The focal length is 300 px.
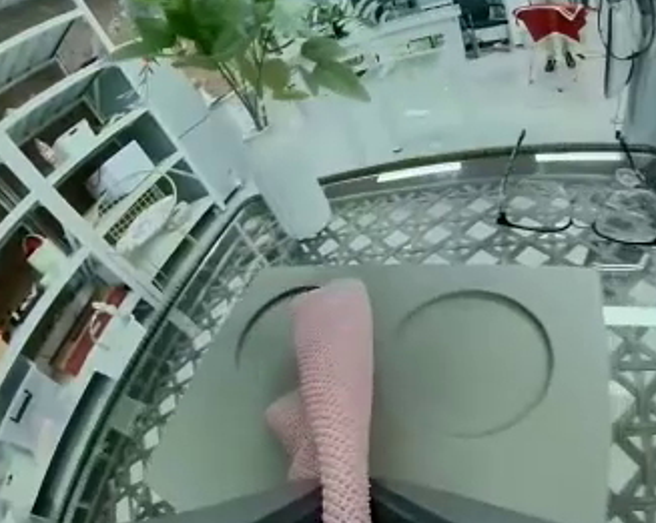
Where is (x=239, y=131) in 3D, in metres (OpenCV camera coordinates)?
(-0.875, -1.311, 2.979)

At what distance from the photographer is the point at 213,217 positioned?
253.5 centimetres

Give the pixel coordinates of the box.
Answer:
[486,389]

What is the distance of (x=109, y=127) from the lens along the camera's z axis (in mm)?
1756

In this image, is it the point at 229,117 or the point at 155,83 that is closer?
the point at 155,83

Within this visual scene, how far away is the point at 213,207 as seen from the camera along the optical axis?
100.68 inches

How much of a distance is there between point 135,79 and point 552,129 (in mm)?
2768

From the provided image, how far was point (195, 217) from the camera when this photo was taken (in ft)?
7.53

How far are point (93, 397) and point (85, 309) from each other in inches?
25.17

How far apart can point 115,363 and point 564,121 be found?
3.05 metres

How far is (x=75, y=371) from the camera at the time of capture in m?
1.44

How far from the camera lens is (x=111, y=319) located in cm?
169.8

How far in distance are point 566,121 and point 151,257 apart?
2.90 metres

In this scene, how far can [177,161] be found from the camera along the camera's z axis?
7.373 feet

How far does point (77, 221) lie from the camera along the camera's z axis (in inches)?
61.31

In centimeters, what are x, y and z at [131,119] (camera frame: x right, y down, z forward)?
(-133.0, -101.2, 188.1)

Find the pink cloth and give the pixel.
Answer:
(336, 427)
